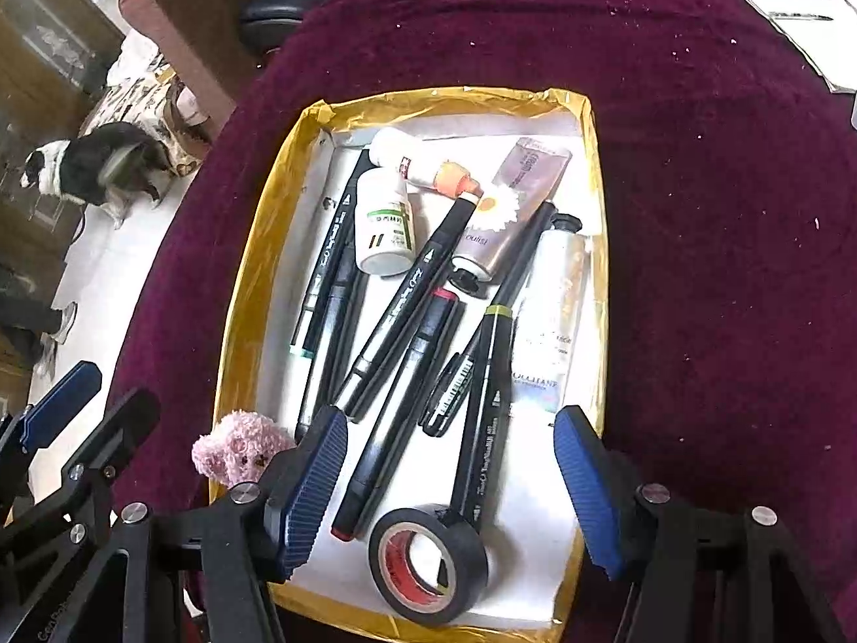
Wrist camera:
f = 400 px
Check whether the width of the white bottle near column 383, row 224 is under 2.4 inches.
yes

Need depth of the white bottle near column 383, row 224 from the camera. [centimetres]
About 19.9 centimetres.

